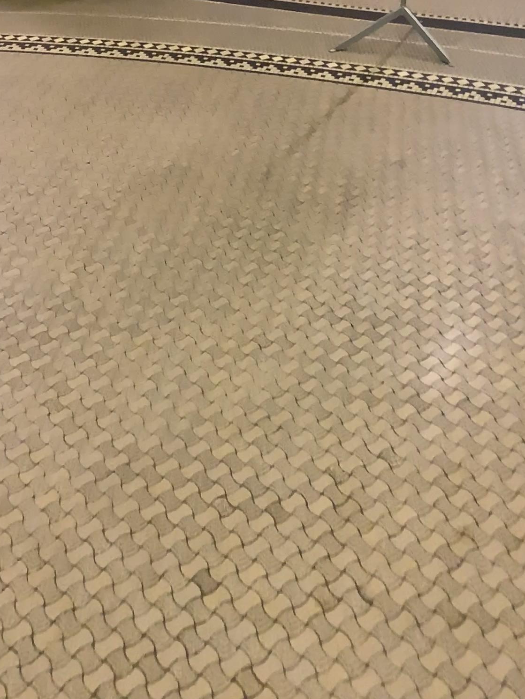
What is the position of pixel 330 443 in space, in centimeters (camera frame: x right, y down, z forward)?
(15, 21, 164)

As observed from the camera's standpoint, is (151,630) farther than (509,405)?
No

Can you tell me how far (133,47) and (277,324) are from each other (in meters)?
2.09

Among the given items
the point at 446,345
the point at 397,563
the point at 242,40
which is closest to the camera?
the point at 397,563

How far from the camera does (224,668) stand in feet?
4.22

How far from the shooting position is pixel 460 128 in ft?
8.90

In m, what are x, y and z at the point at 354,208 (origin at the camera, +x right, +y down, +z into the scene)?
(0.29, -0.44, 2.32)

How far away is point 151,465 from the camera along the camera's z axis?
1609mm

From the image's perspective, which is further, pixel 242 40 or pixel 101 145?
pixel 242 40

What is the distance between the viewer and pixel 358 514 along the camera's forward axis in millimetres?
1502

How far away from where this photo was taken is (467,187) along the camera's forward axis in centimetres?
240

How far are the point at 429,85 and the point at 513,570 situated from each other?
86.0 inches

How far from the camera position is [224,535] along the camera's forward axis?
58.2 inches

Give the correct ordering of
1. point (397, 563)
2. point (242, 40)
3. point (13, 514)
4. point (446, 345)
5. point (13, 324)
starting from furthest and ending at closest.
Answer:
point (242, 40) → point (13, 324) → point (446, 345) → point (13, 514) → point (397, 563)

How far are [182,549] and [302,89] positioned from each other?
214cm

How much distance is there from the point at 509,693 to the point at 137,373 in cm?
104

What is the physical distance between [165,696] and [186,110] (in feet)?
7.30

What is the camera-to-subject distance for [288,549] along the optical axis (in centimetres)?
145

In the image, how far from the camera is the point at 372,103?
288cm

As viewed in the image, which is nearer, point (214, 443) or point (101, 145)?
point (214, 443)

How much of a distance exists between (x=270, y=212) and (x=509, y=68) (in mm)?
1504

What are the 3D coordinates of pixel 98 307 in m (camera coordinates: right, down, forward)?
(-0.44, -0.11, 2.00)

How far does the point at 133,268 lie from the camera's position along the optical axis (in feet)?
6.98
